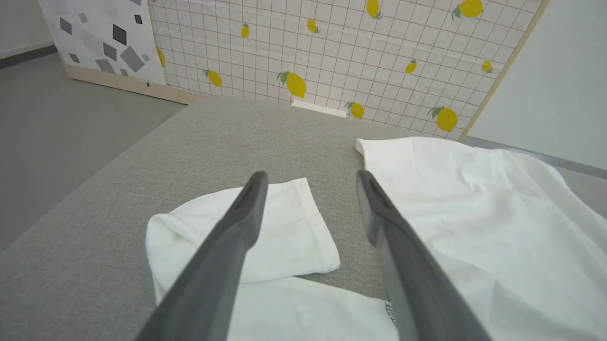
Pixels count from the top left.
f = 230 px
Between pixel (302, 86) and pixel (331, 264), the object deeper in the scene is pixel (302, 86).
Measured from the camera, pixel (448, 171) is 30.0 cm away.
Pixel (90, 218) lies at a distance from pixel (331, 264) of about 22.0 cm.
Of pixel (471, 140) and pixel (460, 235), the more remote from the camera is pixel (471, 140).
Pixel (90, 218) appears at a camera distance of 20.4 cm.
